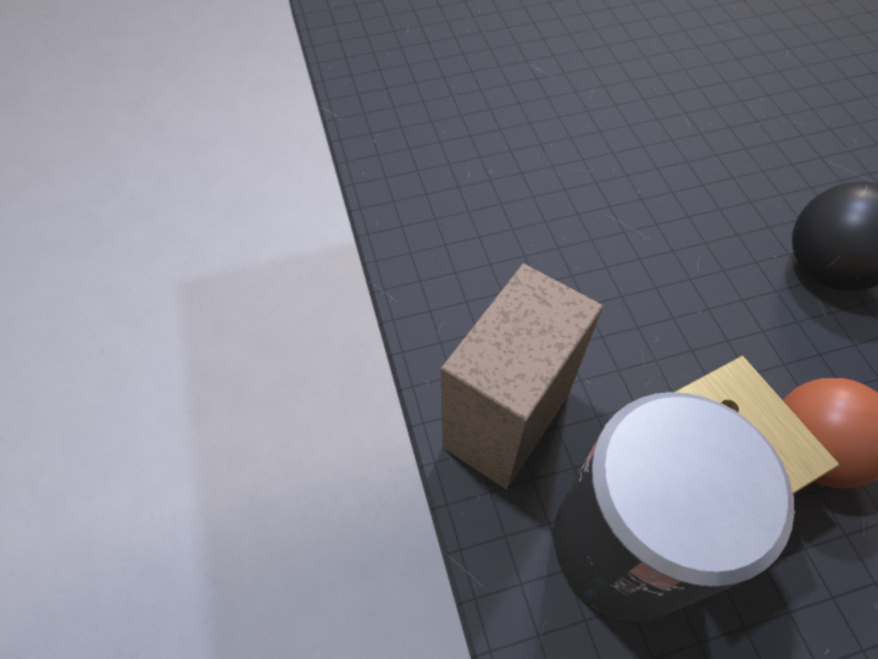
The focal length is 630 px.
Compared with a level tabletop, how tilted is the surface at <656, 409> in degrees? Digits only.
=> 0
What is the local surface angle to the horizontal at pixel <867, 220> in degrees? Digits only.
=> 30
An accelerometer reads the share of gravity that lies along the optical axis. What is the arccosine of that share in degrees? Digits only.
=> 31
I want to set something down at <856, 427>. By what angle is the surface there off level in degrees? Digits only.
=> 22
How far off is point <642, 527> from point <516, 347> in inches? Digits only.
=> 4
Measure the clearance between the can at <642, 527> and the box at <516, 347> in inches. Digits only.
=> 1
